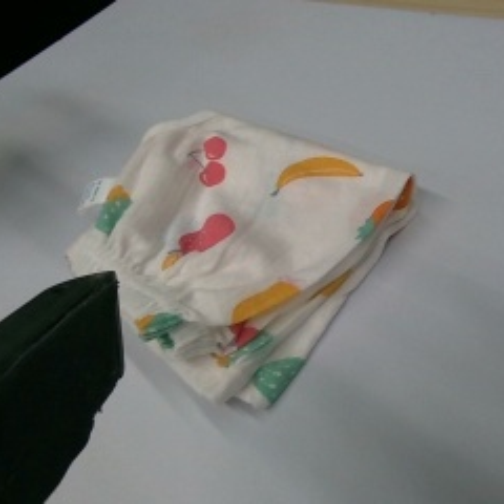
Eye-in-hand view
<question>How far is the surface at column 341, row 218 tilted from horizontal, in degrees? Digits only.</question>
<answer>17</answer>
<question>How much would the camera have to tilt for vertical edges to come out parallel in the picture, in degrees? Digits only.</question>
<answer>46</answer>
